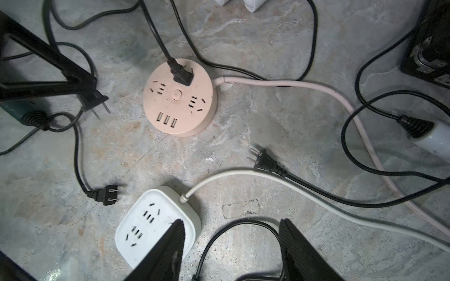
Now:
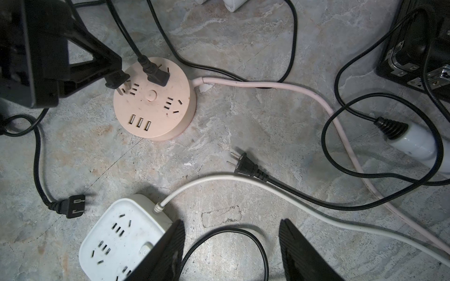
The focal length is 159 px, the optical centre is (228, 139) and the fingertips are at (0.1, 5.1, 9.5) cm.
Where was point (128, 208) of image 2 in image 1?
[157, 198]
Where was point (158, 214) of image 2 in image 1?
[183, 204]
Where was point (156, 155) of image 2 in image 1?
[180, 150]
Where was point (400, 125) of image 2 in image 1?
[425, 123]
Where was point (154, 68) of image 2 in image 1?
[180, 69]
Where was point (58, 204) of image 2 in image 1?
[95, 192]
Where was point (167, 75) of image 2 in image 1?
[191, 75]
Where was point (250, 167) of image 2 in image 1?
[269, 163]
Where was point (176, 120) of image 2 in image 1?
[200, 117]
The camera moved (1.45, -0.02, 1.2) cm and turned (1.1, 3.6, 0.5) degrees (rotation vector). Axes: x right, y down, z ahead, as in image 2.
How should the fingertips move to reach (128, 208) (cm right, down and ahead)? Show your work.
Same point in image 1: (157, 198)
Lens distortion: small
With the camera's turn undone = (157, 198) rotated by (-1.1, -3.6, -0.5) degrees = (145, 204)
Shift in x = 145 − 128 = 17 px
Pixels from centre = 145 − 228 = -83 px
Depth = (focal length × move right − pixels from centre × move ahead) ÷ shift = (159 × 1.45 − (-83) × 1.2) ÷ 17 = (230.55 − (-99.6)) ÷ 17 = 330.15 ÷ 17 = 19.4 cm
Right of the camera ≈ -12.3 cm
Down from the camera ≈ 8.1 cm
From the fingertips = (right, down, depth) − fingertips = (-12.3, 8.1, 19.4) − (0.1, 5.1, 9.5) = (-12.4, 3.0, 9.9) cm
Is that point where the fingertips would close? no
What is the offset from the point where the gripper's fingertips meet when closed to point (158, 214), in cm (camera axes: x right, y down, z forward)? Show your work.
Same point in image 1: (183, 204)
Lens distortion: small
With the camera's turn undone = (183, 204) rotated by (-1.1, -3.6, -0.5) degrees = (172, 209)
Shift in x = 172 − 158 = 14 px
Pixels from centre = 172 − 228 = -56 px
Depth = (focal length × move right − pixels from centre × move ahead) ÷ shift = (159 × 1.45 − (-56) × 1.2) ÷ 14 = (230.55 − (-67.2)) ÷ 14 = 297.75 ÷ 14 = 21.3 cm
Right of the camera ≈ -9.5 cm
Down from the camera ≈ 9.5 cm
From the fingertips = (right, down, depth) − fingertips = (-9.5, 9.5, 21.3) − (0.1, 5.1, 9.5) = (-9.6, 4.4, 11.8) cm
Is that point where the fingertips would close? no
